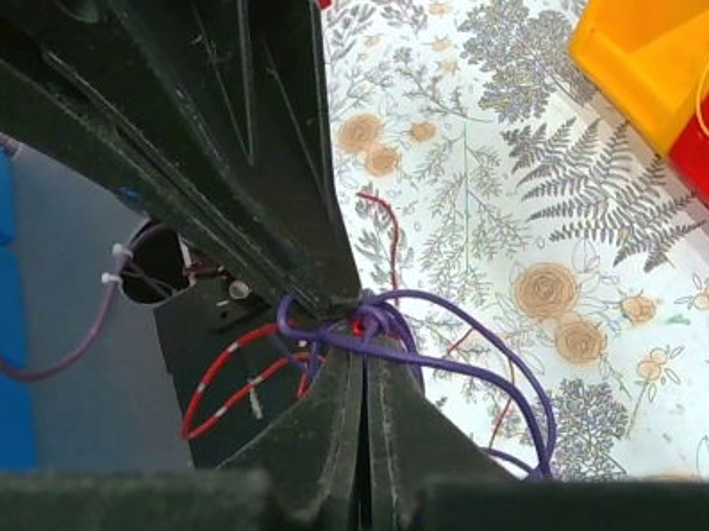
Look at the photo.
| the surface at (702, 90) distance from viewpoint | 15.4 inches |
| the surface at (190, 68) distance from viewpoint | 5.6 inches |
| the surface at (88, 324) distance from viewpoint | 22.8 inches |
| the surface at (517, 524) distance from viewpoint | 1.3 inches |
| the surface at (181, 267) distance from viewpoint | 23.0 inches |
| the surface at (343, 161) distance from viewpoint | 22.1 inches |
